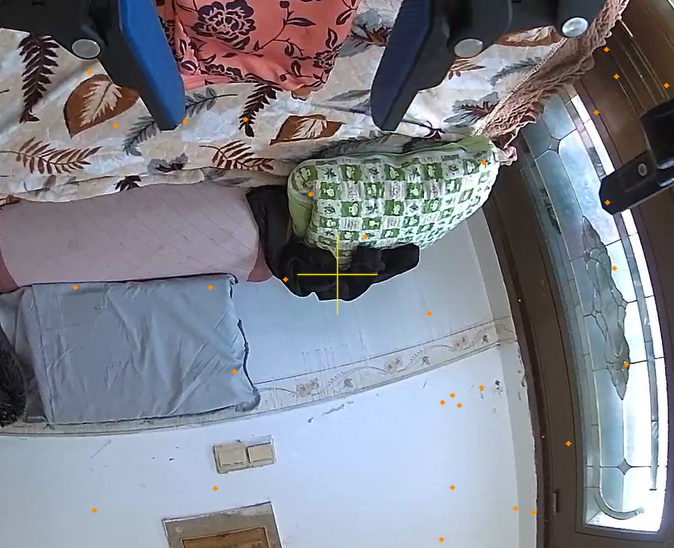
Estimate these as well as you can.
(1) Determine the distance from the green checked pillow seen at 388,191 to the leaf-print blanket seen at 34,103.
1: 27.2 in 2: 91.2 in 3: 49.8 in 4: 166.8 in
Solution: 1
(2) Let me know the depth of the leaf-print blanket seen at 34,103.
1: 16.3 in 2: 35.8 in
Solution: 1
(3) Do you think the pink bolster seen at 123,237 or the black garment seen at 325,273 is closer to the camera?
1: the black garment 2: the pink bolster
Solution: 2
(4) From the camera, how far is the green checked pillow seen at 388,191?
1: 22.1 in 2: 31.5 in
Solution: 2
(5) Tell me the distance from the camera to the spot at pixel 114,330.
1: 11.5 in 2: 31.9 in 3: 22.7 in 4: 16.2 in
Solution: 2
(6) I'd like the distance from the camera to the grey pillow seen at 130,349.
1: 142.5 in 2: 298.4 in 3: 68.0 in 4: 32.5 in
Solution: 4
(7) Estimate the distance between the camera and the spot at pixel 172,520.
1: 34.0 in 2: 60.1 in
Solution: 1
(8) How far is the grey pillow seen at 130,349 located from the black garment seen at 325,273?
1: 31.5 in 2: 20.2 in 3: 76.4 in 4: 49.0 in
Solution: 2
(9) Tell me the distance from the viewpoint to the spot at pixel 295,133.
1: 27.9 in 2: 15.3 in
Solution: 1
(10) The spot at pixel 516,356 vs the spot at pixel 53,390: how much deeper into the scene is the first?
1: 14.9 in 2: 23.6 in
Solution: 2
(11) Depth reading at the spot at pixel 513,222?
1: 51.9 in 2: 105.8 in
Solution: 1
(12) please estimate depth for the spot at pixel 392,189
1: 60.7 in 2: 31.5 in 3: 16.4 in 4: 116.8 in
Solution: 2
